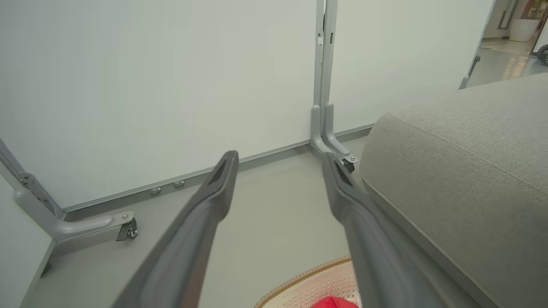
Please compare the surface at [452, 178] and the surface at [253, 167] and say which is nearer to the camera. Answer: surface at [452, 178]
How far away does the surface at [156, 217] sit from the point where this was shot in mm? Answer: 708
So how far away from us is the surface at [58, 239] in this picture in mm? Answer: 549
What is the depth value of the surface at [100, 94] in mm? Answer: 551
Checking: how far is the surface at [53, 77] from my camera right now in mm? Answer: 492
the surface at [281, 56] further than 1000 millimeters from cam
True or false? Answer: false
